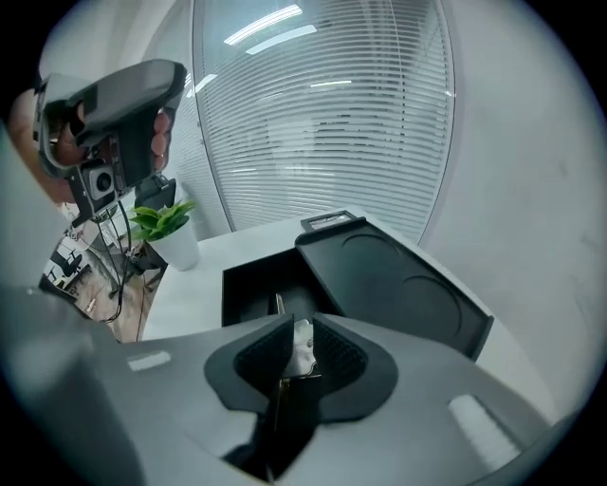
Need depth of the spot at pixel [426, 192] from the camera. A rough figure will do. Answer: Around 42 centimeters.
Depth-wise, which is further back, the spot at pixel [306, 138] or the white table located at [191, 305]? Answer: I'd go with the spot at pixel [306, 138].
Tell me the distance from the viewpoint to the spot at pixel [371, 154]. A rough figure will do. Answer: 45 centimeters from the camera.
